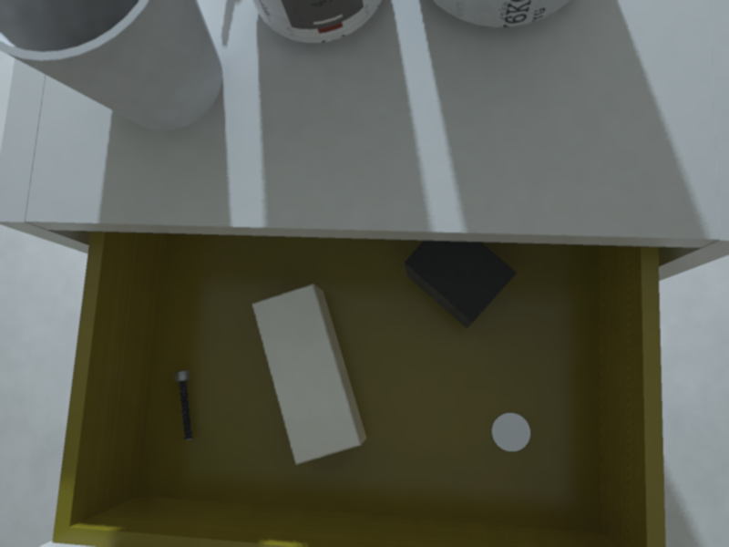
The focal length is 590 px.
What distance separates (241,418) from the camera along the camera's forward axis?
1.197ft

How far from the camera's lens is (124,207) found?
276 millimetres

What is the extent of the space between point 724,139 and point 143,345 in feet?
1.066

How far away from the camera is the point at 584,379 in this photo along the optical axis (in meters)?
0.348

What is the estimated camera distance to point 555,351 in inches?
13.85

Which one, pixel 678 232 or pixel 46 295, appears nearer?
pixel 678 232

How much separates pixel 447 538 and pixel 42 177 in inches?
10.62

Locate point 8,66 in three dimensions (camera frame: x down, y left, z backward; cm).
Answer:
(-33.8, 58.0, -96.6)

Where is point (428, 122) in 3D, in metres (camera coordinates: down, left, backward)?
(-0.068, -0.029, -0.267)

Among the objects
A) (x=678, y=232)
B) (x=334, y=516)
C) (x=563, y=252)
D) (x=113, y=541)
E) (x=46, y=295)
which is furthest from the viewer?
(x=46, y=295)

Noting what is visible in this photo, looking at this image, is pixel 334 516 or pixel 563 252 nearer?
pixel 334 516

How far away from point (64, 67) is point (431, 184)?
0.148m

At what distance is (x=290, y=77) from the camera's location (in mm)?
278

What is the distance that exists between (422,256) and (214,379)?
0.508ft

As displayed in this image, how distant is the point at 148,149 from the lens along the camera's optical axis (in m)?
0.280

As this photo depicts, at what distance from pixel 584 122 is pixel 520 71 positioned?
0.120 feet

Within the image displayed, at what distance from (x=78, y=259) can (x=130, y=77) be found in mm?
766

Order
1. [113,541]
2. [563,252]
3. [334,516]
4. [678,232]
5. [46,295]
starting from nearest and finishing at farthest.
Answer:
[678,232] < [113,541] < [334,516] < [563,252] < [46,295]

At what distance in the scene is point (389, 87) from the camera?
0.892ft

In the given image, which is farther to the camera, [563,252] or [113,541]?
[563,252]

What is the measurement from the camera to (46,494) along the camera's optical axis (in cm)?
84.8

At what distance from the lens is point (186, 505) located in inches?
13.63

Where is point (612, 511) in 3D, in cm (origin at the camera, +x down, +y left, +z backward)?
(12.6, -13.1, -31.3)
